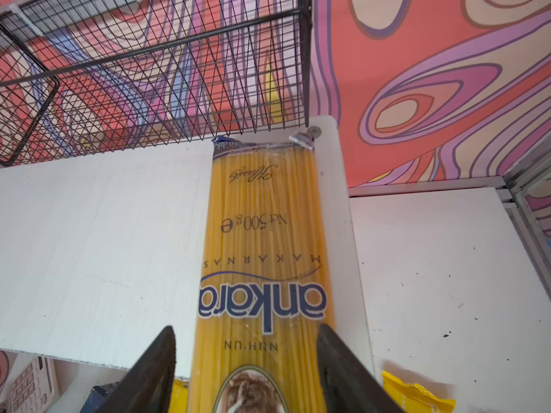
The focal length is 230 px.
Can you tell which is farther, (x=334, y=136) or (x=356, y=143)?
(x=356, y=143)

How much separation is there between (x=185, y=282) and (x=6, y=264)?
0.212 m

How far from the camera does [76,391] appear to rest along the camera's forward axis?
452mm

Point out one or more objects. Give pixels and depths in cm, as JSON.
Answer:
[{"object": "shelf", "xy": [68, 233], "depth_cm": 20.6}, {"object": "gold-and-blue bag", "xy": [264, 221], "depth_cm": 15.2}]

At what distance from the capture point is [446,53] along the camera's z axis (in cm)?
34.9

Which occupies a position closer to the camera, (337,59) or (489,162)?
(337,59)

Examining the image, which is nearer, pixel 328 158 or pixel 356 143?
pixel 328 158

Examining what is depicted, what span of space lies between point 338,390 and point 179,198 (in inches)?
6.91

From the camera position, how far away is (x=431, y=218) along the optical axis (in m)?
0.522

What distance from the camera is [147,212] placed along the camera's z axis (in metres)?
0.202

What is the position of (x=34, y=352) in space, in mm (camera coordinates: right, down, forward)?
(-192, 110, 158)

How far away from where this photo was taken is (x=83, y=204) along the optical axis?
22.0cm

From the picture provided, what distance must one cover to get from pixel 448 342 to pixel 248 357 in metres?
0.448

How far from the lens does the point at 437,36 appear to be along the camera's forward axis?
0.330m

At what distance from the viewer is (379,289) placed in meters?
0.474

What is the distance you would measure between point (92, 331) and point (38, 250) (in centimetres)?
12.1

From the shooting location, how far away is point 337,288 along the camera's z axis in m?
0.149

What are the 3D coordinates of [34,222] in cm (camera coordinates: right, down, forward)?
(-26.8, 1.7, 22.1)
